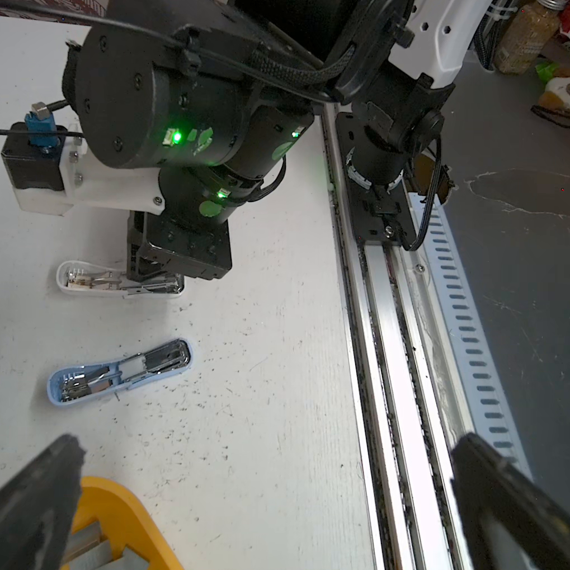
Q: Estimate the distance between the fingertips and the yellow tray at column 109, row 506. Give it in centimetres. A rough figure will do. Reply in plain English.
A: The yellow tray at column 109, row 506 sits 21 cm from the gripper's fingertips.
